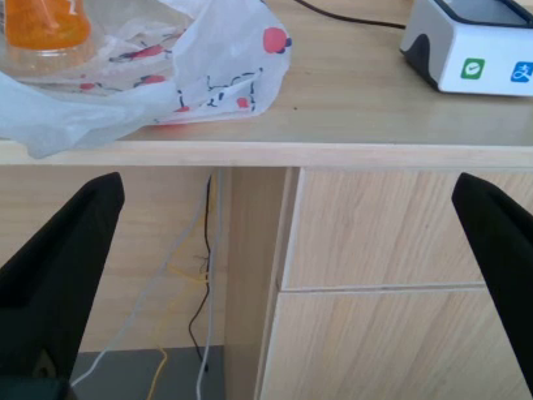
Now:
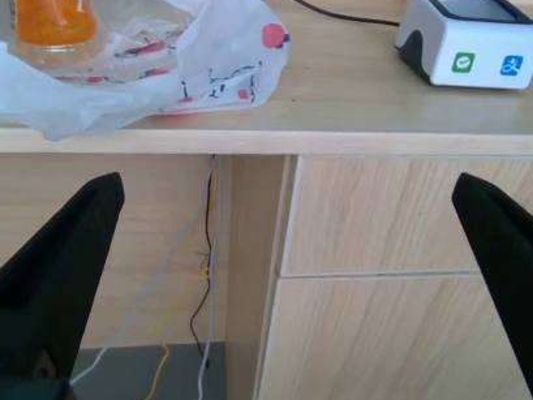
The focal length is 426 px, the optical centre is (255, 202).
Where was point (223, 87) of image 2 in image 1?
[222, 96]
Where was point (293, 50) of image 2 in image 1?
[295, 54]
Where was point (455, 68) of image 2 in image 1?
[464, 74]
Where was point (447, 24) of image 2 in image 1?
[456, 28]
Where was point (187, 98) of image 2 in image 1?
[183, 108]
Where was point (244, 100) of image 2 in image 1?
[244, 109]
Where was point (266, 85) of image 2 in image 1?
[267, 92]
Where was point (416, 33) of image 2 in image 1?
[423, 37]
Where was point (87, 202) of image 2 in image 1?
on the gripper
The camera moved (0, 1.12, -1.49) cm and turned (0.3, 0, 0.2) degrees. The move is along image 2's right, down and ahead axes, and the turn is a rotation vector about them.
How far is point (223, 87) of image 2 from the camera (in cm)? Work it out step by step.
In image 1: (222, 96)
Lens distortion: small
With the camera's turn undone = (222, 96) rotated by (-0.3, 0, -0.2) degrees = (222, 98)
Shift in y = 98 - 87 = 11 px
Pixels from centre = 98 - 202 = -104 px
Depth = (focal length * move down - pixels from centre * move ahead) / shift = (426 * 1.12 - (-104) * (-1.49)) / 11 = (477.12 - 154.96) / 11 = 322.16 / 11 = 29.3 cm
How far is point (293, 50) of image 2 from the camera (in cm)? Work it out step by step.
In image 1: (295, 54)
Lens distortion: small
With the camera's turn undone = (295, 54) rotated by (-0.3, 0, -0.2) degrees = (294, 56)
Shift in y = 56 - 50 = 6 px, too small to triangulate
Estimated depth ~ 40.8 cm
